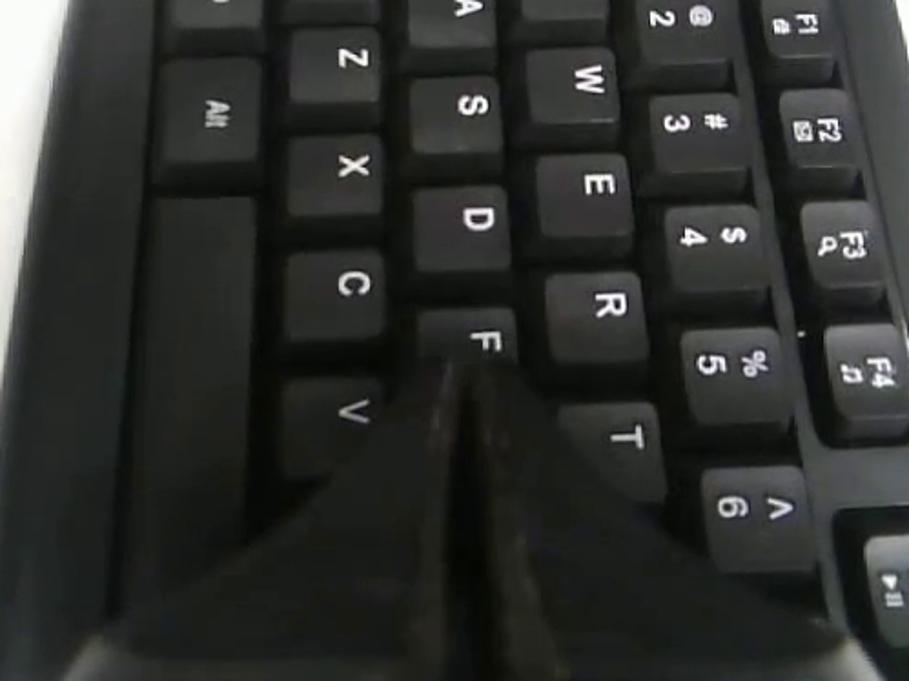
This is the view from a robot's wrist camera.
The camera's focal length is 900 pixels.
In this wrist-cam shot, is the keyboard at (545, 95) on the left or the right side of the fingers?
right
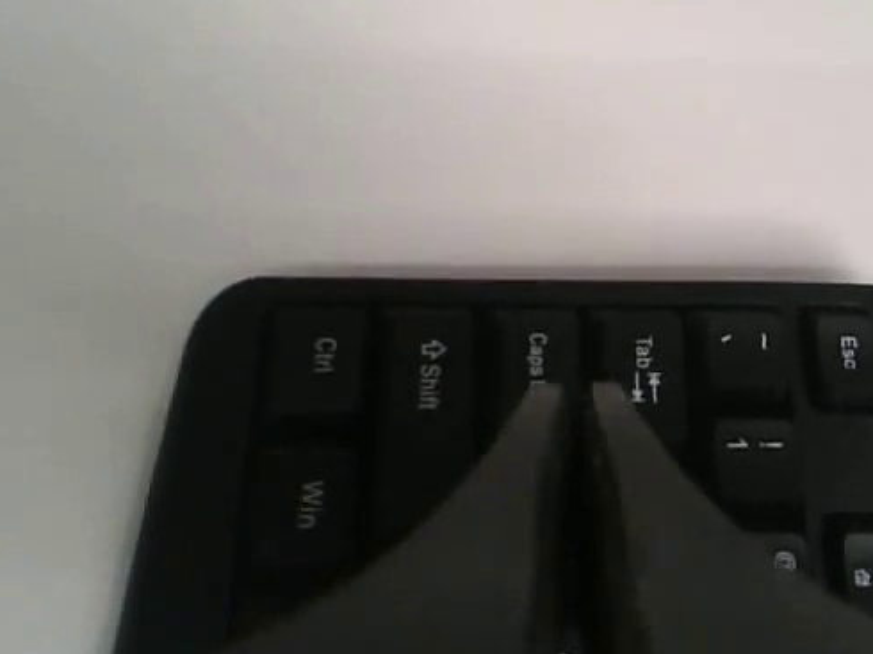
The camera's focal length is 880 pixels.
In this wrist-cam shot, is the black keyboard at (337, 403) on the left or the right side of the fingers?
left
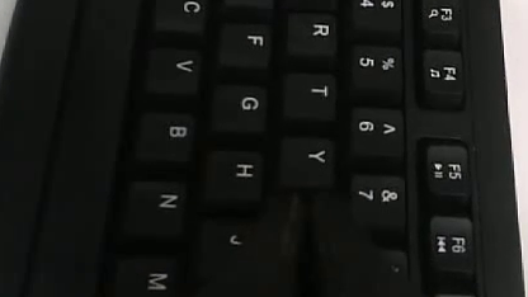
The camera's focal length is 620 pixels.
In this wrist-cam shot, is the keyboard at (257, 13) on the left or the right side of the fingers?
left
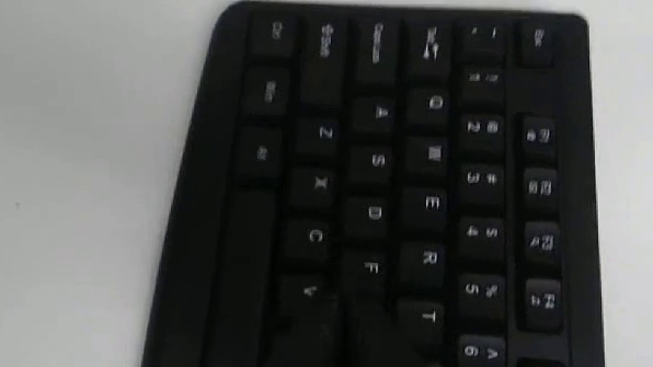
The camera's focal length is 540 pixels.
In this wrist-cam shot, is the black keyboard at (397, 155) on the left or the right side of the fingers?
right
